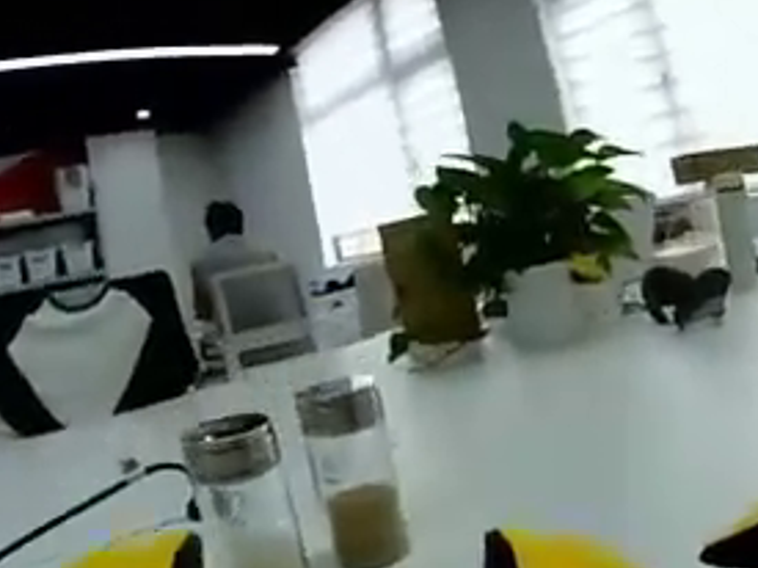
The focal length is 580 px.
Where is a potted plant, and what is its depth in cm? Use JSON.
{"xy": [536, 216], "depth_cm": 88.6}
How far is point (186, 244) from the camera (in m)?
5.214
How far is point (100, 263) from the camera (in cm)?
471.6
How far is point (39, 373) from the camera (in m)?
1.044
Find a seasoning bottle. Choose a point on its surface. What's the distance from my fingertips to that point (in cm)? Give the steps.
Where the fingertips would meet: pixel (338, 504), depth ~ 12.4 cm
Seasoning bottle: pixel (340, 409), depth ~ 34.3 cm
Forward = object depth - fingertip depth = 34.3 - 12.4 = 21.9 cm
Right of the fingertips ~ -0.3 cm
Down from the fingertips ~ 2.7 cm
Straight-line distance = sqrt(forward**2 + right**2 + down**2) = sqrt(21.9**2 + (-0.3)**2 + 2.7**2) = 22.1 cm
